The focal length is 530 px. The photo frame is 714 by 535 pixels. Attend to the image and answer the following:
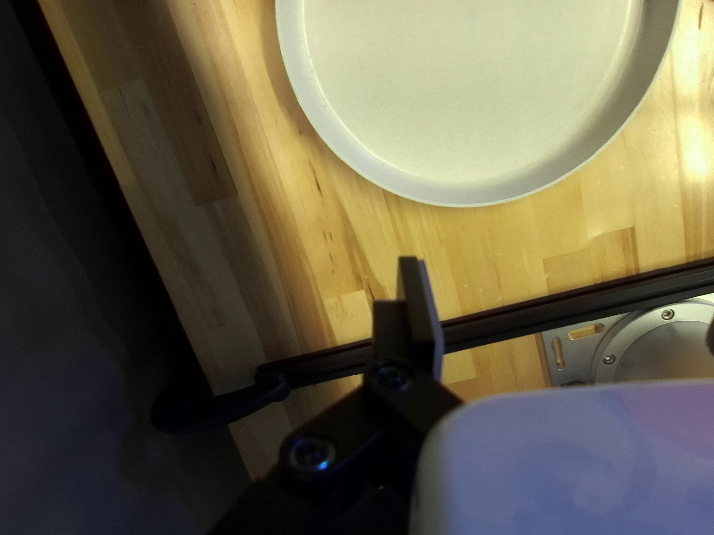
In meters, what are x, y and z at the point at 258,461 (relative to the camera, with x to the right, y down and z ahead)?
(-0.091, 0.179, 0.481)

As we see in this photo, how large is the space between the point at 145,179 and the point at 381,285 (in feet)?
0.64

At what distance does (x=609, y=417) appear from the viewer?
0.07 m

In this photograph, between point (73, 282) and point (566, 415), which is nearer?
point (566, 415)

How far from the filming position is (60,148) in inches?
18.83

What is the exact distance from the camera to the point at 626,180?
384mm

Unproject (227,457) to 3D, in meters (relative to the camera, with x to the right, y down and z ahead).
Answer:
(-0.123, 0.181, 0.496)

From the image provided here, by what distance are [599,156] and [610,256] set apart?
0.08 meters

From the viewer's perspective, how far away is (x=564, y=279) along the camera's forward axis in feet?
1.35

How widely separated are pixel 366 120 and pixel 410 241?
96mm

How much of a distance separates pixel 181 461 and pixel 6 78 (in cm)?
36.9

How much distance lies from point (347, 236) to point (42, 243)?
0.26 metres

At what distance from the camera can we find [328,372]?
0.44 m

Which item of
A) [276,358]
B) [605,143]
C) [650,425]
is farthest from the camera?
[276,358]

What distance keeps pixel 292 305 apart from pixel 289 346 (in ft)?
0.12

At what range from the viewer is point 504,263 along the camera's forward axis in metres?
0.41

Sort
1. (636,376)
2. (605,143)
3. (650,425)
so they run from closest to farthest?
(650,425) → (605,143) → (636,376)

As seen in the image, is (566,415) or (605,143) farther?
(605,143)

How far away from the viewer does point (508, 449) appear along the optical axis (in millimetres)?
70

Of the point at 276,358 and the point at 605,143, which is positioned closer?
the point at 605,143

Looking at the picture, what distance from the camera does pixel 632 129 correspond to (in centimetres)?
37.2

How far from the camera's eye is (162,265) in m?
0.42

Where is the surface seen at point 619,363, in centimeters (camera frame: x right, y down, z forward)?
(20.8, 7.6, 41.7)
